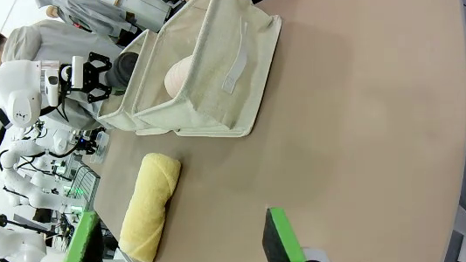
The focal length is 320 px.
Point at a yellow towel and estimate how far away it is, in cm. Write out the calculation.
Pixel: (149, 205)
Opposite edges: (133, 258), (164, 155)
Size in pixels = √((164 - 133)² + (258 - 155)²) = 108 px
True size ≈ 21.5 cm
Distance from the camera = focal length · true size / size in pixels = 320 · 21.5 / 108 = 63.7 cm
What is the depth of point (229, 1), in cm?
44.6
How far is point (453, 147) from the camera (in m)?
0.206
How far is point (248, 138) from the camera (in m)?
0.479
